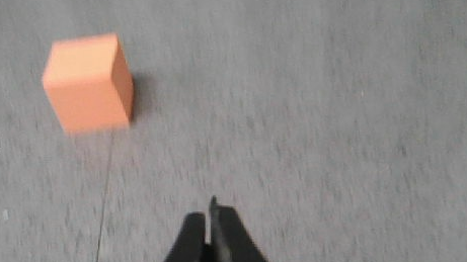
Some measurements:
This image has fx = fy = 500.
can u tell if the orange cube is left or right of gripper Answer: left
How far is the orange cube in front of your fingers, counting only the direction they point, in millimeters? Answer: 302 mm
